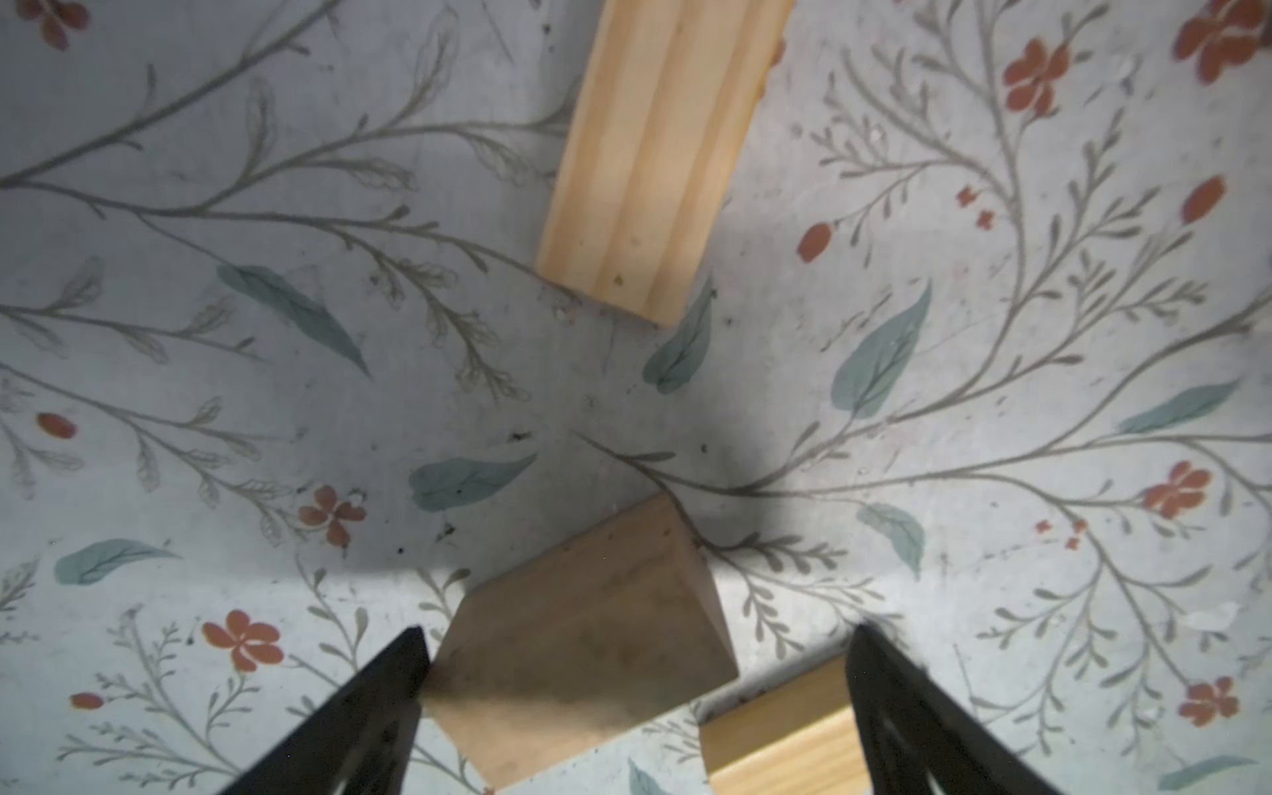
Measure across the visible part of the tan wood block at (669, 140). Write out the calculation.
Real size ≈ 2.8 cm
Edges: (577, 108), (734, 164)
Apparent size = sqrt((734 - 577)^2 + (164 - 108)^2) = 167 px
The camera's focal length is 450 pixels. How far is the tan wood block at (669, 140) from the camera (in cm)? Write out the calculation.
Depth = focal length * real size / apparent size = 450 * 2.8 / 167 = 7.5 cm
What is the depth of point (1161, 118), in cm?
9.1
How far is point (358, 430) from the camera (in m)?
0.105
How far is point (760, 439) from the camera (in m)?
0.108
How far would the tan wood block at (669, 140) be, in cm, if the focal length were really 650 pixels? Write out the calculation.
Depth = focal length * real size / apparent size = 650 * 2.8 / 167 = 10.9 cm
